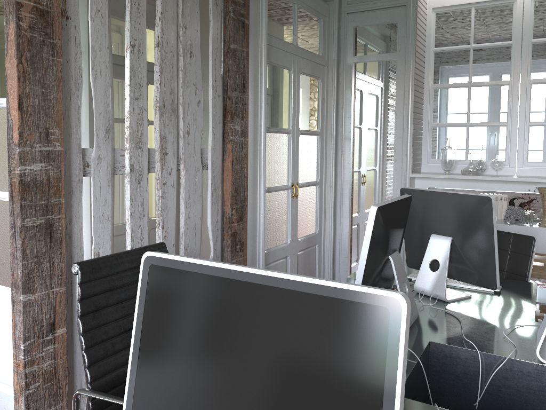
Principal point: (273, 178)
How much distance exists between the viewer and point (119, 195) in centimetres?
513

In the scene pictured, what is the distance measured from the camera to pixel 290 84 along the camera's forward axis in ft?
11.3

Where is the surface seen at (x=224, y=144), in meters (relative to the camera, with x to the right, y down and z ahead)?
(-0.28, -0.20, 2.77)

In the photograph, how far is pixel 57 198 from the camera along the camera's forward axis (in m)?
1.78

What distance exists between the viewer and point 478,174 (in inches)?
143

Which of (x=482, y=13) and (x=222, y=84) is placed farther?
(x=482, y=13)

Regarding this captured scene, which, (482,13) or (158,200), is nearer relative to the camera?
(158,200)

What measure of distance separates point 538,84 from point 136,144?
3.12 metres

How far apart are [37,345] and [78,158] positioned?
71 centimetres

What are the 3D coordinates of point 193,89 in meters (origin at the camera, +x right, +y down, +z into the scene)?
(-0.42, -0.47, 2.49)

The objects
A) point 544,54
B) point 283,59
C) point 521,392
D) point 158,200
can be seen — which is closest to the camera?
point 521,392

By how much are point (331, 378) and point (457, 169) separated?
3.62 m

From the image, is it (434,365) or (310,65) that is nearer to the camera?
(434,365)

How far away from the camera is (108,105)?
6.62 feet

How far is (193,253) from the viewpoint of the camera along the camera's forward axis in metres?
2.56

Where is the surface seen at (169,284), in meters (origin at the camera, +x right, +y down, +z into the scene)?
(-0.18, 0.18, 0.82)

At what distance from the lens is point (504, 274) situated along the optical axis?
9.16 ft

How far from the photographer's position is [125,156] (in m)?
2.13

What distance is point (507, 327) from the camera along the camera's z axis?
1.80m

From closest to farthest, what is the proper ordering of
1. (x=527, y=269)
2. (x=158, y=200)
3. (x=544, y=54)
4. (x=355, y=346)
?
(x=355, y=346), (x=158, y=200), (x=527, y=269), (x=544, y=54)

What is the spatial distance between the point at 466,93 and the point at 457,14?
656mm

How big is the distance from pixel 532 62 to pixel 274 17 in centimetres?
206

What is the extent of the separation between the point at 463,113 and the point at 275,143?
172 cm
